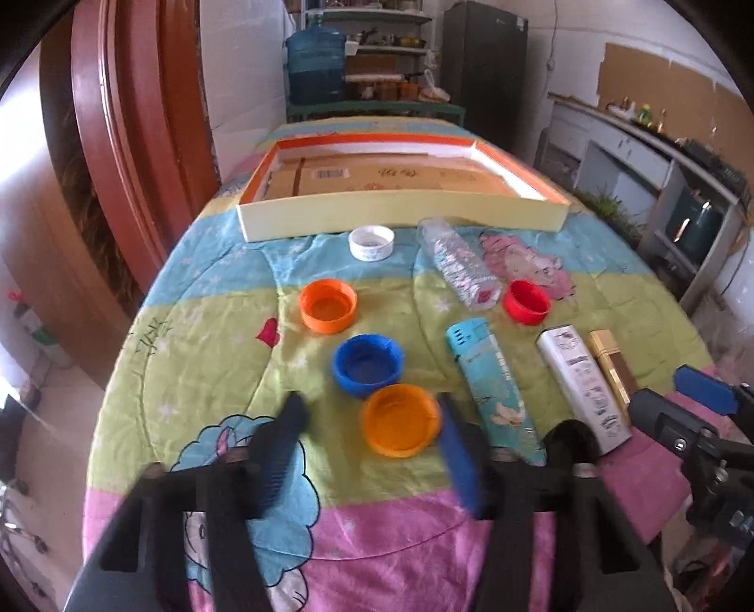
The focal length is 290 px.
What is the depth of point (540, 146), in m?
1.433
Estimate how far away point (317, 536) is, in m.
0.086
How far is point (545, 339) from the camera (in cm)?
13.9
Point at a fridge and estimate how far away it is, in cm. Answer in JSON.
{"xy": [488, 98], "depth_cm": 165.6}
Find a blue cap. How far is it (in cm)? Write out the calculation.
Position in the image: (367, 362)
Edge pixels: (335, 379), (400, 347)
Apparent size = √((400 − 335)² + (379 − 347)²) = 72 px
Physical size ≈ 3.3 cm
Depth = focal length × physical size / apparent size = 290 × 3.3 / 72 = 13.3 cm
